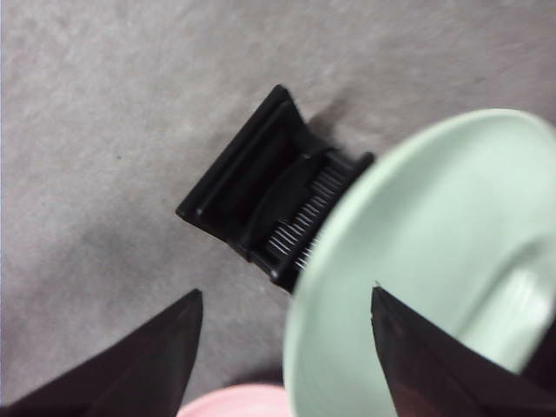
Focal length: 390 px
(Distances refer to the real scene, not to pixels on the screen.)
the spot at pixel column 415, row 281–the spot at pixel column 215, row 280 distance	17.4 cm
farther object (the spot at pixel column 101, row 24 | the green plate at column 434, row 261)	the spot at pixel column 101, row 24
farther target (the spot at pixel column 58, row 277, the spot at pixel column 314, row 253)	the spot at pixel column 58, row 277
